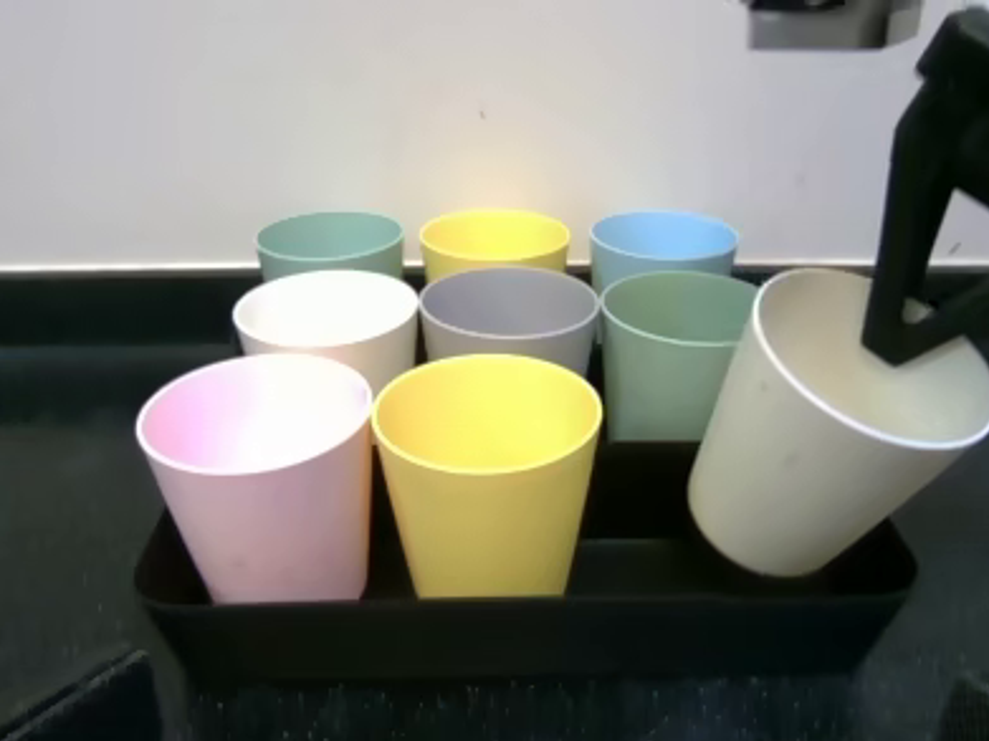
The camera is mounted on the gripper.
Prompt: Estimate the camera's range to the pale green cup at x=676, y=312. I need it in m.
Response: Close to 0.368 metres.

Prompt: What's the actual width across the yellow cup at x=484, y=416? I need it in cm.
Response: Best guess: 6.4 centimetres.

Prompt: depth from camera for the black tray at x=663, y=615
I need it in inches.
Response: Its depth is about 10.5 inches.

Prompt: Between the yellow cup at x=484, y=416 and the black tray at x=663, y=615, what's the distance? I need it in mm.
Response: Roughly 97 millimetres.

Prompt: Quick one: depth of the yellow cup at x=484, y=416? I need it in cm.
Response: It's roughly 30.5 centimetres from the lens.

